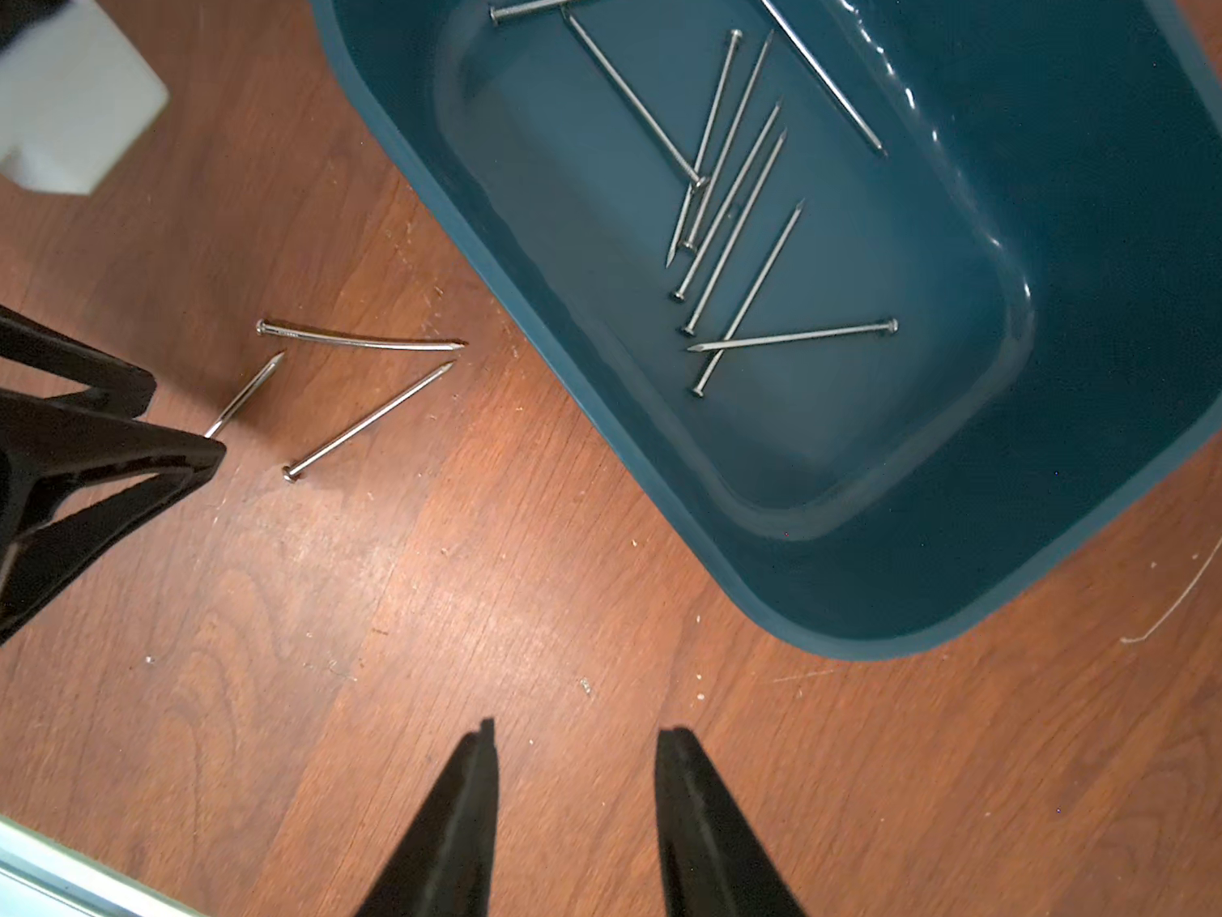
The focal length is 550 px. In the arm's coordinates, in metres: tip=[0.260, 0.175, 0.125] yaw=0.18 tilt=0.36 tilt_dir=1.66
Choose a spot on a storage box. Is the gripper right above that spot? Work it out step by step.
Storage box: pixel (1177, 255)
Where the gripper would land: (582, 571)
Offset right in the picture ≈ 0.160 m
Offset up in the picture ≈ 0.097 m
Picture right, in the arm's axes = (cos(yaw), sin(yaw)) = (cos(0.18), sin(0.18)) = (0.984, 0.179)
Picture up, in the arm's axes = (-sin(yaw), cos(yaw)) = (-0.179, 0.984)
Move = offset right × picture right + offset up × picture up = 0.160 × (0.984, 0.179) + 0.097 × (-0.179, 0.984) = (0.140, 0.124) m
New position = tip + move = (0.260, 0.175) + (0.140, 0.124) = (0.400, 0.299) m
Length of the move = √(0.140² + 0.124²) = 0.187 m
Lined up (within 0.02 m)? 0.187 ≥ 0.02, so no
